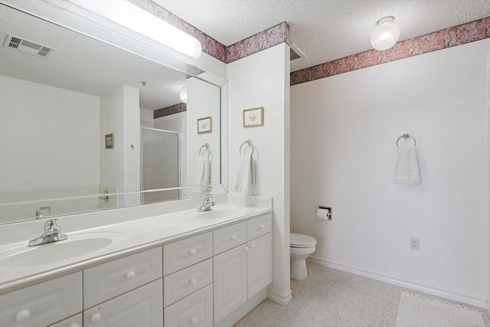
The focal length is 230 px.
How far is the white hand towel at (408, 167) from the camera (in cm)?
217.0
